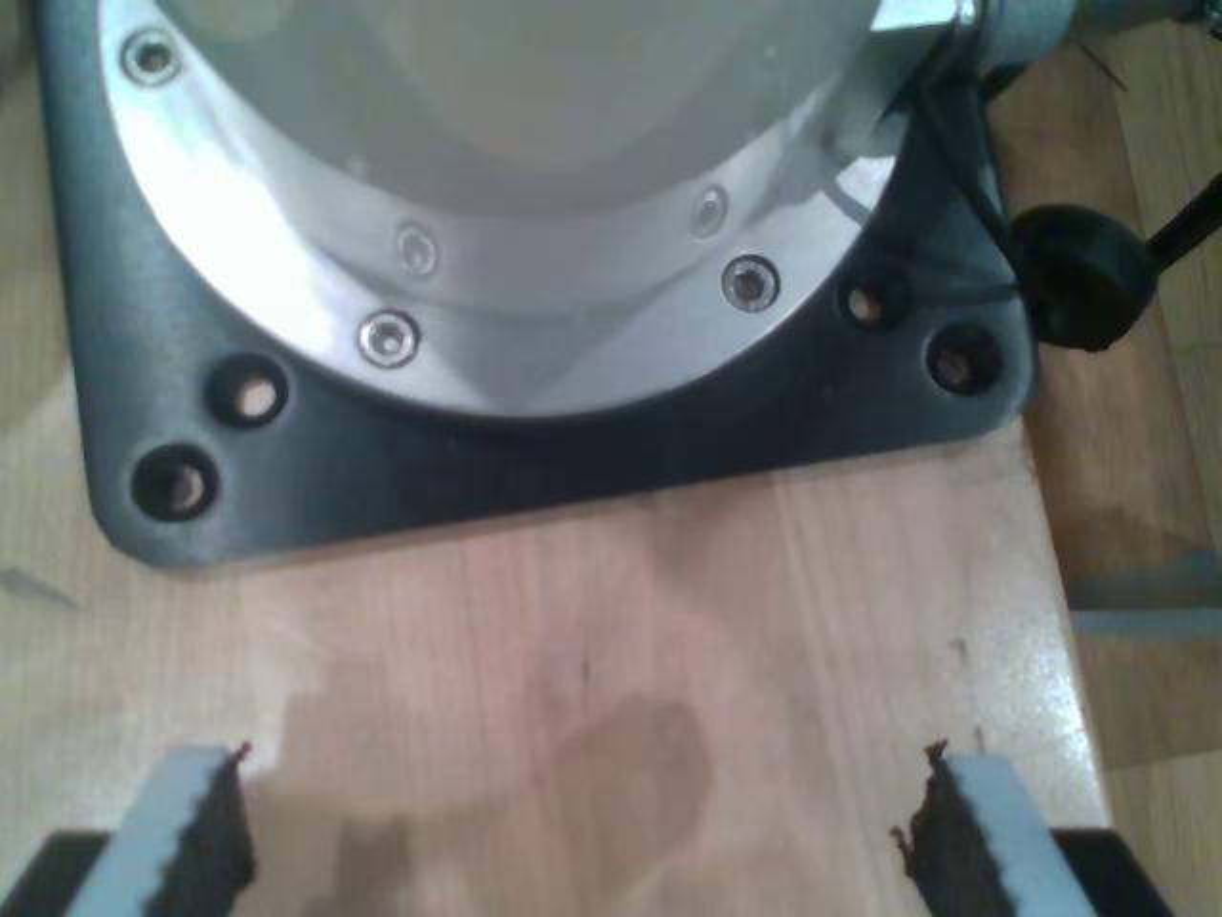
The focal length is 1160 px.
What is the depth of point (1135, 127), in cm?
107.6
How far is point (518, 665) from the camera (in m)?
0.181
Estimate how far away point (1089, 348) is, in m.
0.198
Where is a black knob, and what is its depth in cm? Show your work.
Position in the image: (1081, 279)
Endpoints: (1077, 207), (1105, 348)
Size in the image = √((1105 - 1077)² + (348 - 207)²) = 144 px
Physical size ≈ 2.4 cm
Depth = focal length × physical size / size in the image = 1160 × 2.4 / 144 = 19.3 cm
